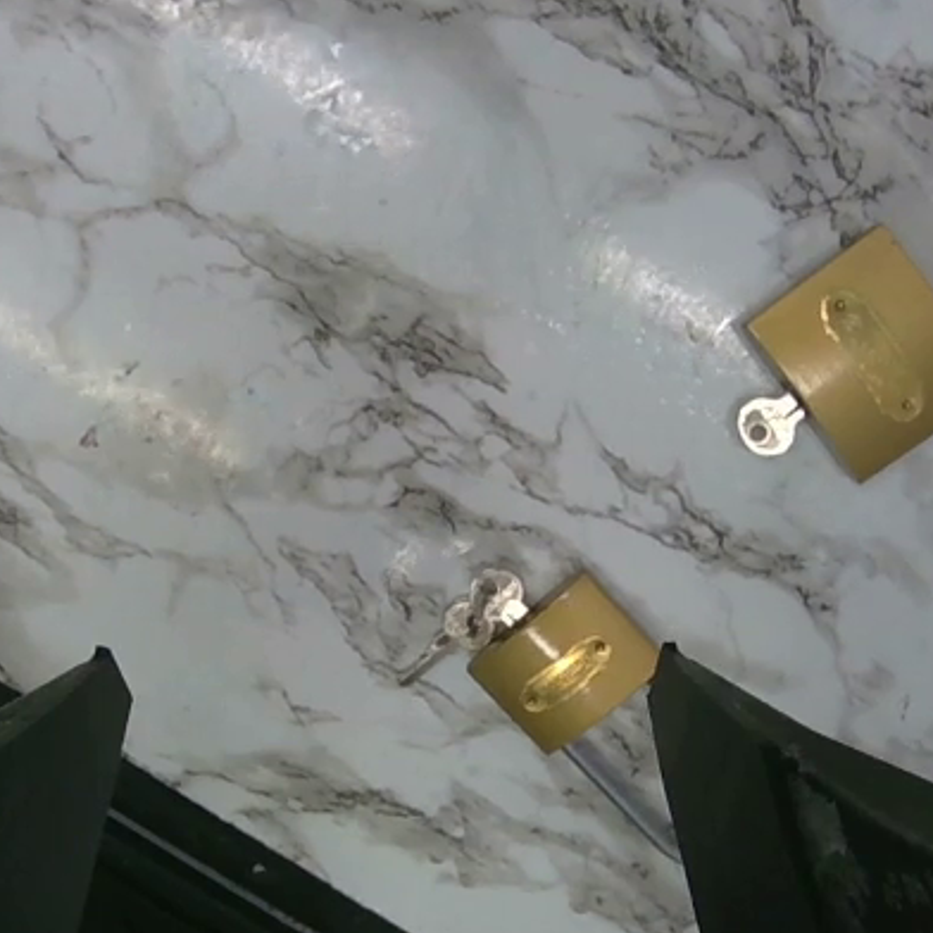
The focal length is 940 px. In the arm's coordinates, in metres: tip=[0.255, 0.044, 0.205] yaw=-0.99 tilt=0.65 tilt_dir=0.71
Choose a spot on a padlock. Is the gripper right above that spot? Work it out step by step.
Padlock: at (577, 655)
Spot straight below the gripper: (457, 486)
Error right in the picture ≈ 0.042 m
Error up in the picture ≈ -0.058 m
Picture right, in the arm's axes = (cos(yaw), sin(yaw)) = (cos(-0.99), sin(-0.99)) = (0.549, -0.836)
Picture up, in the arm's axes = (-sin(yaw), cos(yaw)) = (0.836, 0.549)
Move = error right × picture right + error up × picture up = 0.042 × (0.549, -0.836) + (-0.058) × (0.836, 0.549) = (-0.025, -0.067) m
Target = tip + move = (0.255, 0.044) + (-0.025, -0.067) = (0.230, -0.023) m
Length of the move = √((-0.025)² + (-0.067)²) = 0.072 m
Lined up (within 0.02 m)? 0.072 ≥ 0.02, so no
